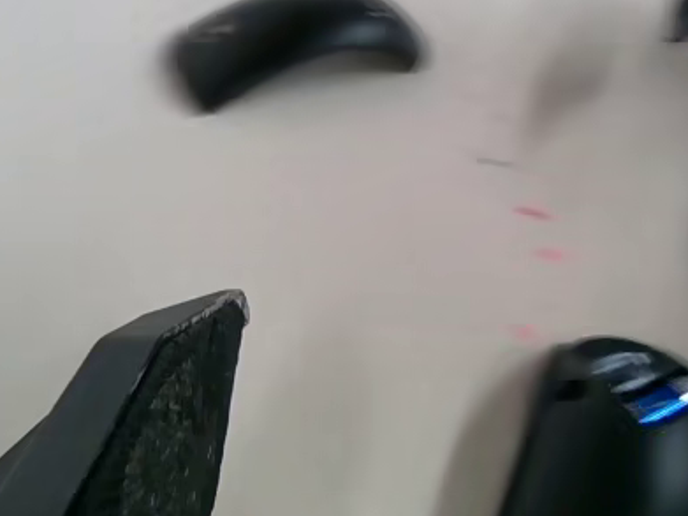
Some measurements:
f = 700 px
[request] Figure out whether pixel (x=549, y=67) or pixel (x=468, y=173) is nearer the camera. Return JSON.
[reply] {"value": "pixel (x=468, y=173)"}
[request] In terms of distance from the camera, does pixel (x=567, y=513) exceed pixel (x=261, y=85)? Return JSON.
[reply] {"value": false}
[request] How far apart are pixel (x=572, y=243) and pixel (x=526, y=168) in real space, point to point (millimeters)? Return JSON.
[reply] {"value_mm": 40}
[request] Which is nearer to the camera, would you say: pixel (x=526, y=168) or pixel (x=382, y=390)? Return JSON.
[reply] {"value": "pixel (x=382, y=390)"}
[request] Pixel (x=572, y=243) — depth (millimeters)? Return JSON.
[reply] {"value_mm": 240}
